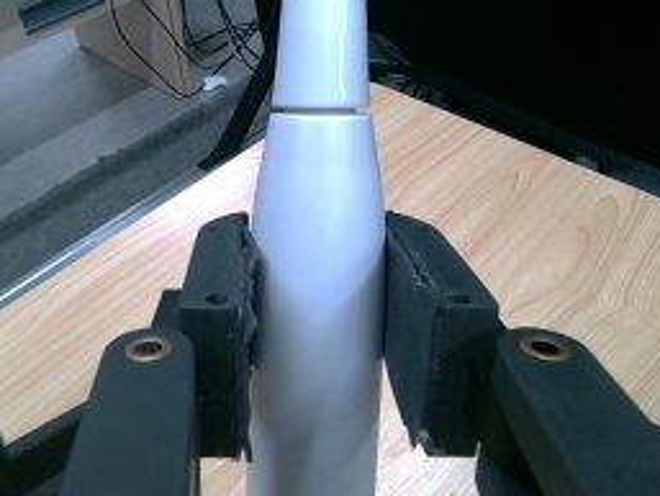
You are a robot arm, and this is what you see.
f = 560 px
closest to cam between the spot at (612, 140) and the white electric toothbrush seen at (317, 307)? the white electric toothbrush seen at (317, 307)
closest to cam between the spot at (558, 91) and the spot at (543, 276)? the spot at (543, 276)
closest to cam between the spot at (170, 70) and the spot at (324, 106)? the spot at (324, 106)
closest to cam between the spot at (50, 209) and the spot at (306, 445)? the spot at (306, 445)
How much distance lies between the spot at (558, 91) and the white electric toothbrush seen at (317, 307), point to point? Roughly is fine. around 122 centimeters
